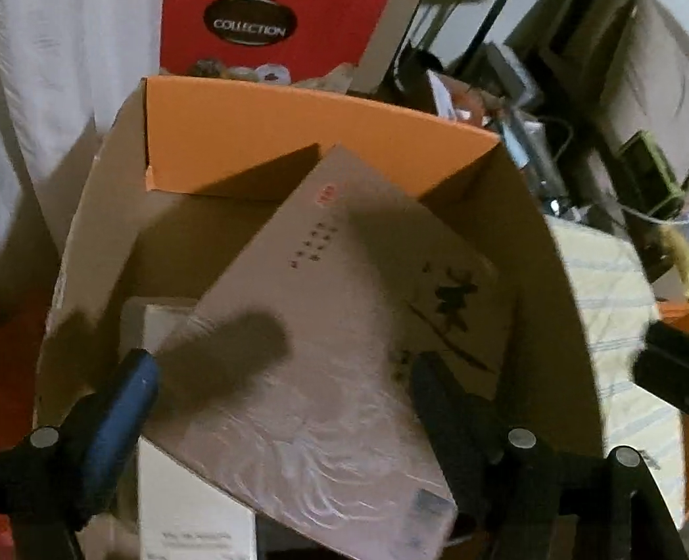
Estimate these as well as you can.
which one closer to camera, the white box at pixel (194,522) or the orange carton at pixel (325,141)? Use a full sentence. For the white box at pixel (194,522) versus the orange carton at pixel (325,141), closer to the camera is the white box.
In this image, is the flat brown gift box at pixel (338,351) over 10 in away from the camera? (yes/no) No.
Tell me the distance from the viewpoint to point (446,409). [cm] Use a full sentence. Relative to the camera, point (446,409) sits at a depth of 9.3 cm.
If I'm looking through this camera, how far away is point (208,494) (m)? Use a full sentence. Along the camera's viewing axis, point (208,494) is 0.142 m out.
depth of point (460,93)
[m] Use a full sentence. In camera coordinates, point (460,93) has a depth of 0.701 m.
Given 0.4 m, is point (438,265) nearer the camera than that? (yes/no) Yes.
